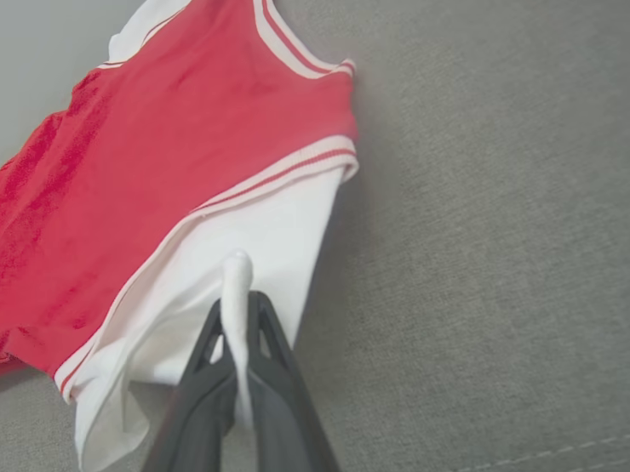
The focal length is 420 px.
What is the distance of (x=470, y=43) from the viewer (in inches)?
8.22

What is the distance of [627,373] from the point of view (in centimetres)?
13.3

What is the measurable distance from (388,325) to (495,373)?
3.9cm

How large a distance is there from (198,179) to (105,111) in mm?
164

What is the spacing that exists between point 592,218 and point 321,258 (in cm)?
9.6

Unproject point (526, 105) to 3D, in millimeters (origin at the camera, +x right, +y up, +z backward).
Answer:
(80, 50, -183)

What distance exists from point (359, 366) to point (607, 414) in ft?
0.244

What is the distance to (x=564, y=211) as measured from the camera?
15.9 centimetres

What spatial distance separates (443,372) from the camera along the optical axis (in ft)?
0.501

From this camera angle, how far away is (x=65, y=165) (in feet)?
1.051

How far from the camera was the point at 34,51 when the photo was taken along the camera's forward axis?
703 millimetres

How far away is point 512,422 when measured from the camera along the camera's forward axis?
139mm

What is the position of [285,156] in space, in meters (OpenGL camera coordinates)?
(-0.014, 0.036, -0.195)

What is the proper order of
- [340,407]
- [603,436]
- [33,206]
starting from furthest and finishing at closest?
[33,206] → [340,407] → [603,436]

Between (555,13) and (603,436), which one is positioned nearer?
(603,436)

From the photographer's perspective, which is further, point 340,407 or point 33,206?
point 33,206

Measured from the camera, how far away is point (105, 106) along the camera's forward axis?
1.086 feet

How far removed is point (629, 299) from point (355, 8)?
0.669ft

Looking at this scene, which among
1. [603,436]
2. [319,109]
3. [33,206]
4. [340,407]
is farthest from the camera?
[33,206]

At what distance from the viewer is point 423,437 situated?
0.146 metres

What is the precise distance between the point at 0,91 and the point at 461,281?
3.040ft

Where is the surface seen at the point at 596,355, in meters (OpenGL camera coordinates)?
(0.082, -0.036, -0.138)

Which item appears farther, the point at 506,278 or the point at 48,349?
the point at 48,349
